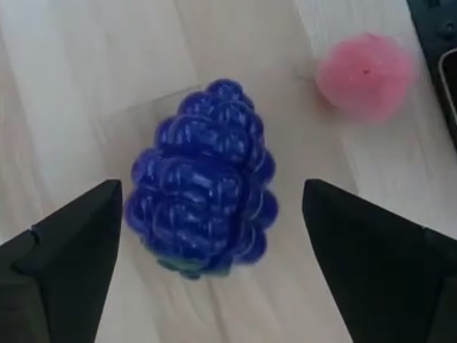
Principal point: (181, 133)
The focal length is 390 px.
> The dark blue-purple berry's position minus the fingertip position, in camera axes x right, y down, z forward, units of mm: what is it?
(-2, -6, 2)
